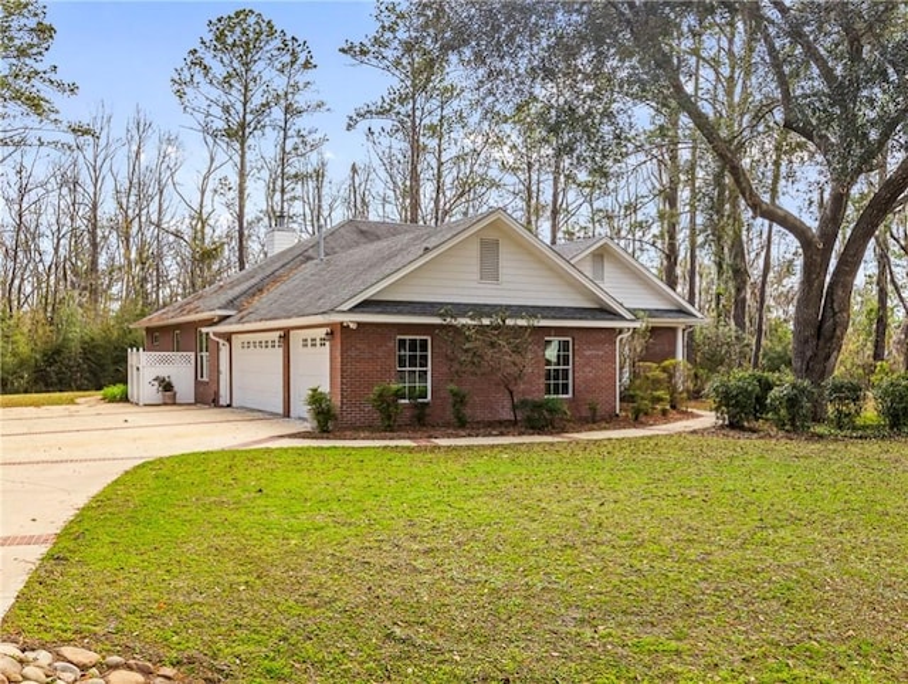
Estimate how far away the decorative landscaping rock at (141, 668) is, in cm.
410.2
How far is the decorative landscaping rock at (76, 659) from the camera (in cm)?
416.4
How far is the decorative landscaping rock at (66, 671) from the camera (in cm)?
401.6
